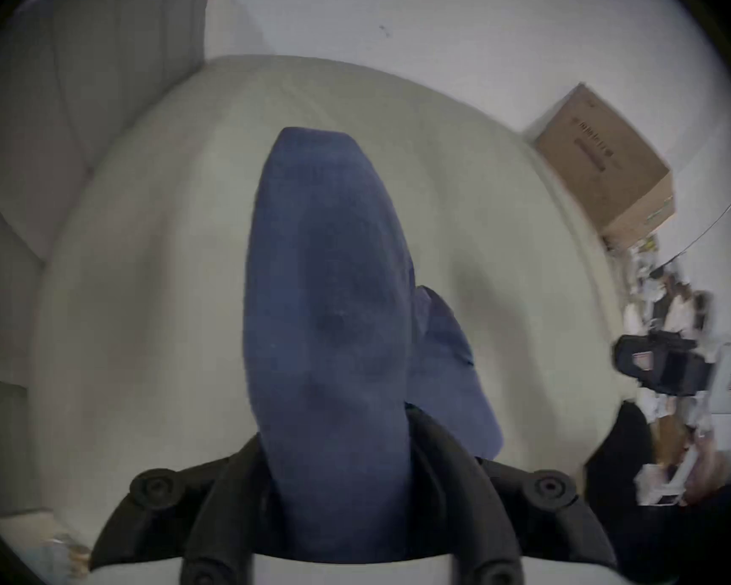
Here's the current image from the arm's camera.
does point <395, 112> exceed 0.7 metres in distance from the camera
no
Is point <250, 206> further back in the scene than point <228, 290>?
yes
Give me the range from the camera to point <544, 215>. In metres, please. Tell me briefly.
In this image, the depth of point <544, 215> is roughly 0.466 metres.
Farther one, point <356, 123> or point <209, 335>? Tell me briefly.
Between point <356, 123> and point <209, 335>, the one lying at greater depth is point <356, 123>.
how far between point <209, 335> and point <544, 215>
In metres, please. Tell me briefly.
Taking depth into account, point <209, 335> and point <544, 215> are 0.674 metres apart.
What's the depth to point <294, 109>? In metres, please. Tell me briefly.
Seen from the camera, point <294, 109> lies at a depth of 0.332 metres.
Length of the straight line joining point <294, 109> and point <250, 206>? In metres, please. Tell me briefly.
The vector from point <294, 109> to point <250, 206> has a length of 0.259 metres.
